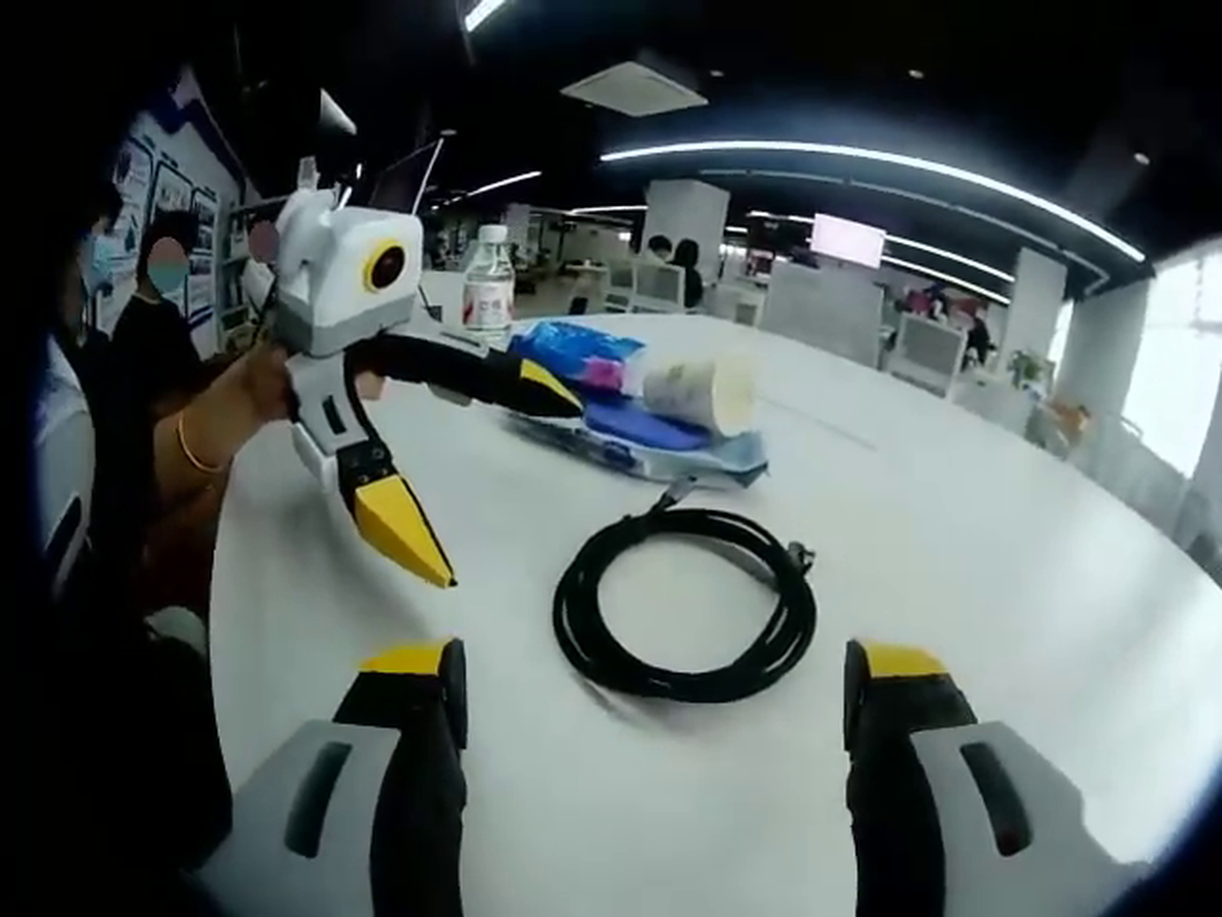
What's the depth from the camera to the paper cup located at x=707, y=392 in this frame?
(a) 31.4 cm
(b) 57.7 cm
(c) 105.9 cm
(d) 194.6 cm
a
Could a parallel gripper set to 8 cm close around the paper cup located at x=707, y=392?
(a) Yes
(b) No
a
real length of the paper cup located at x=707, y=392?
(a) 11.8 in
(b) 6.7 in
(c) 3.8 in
c
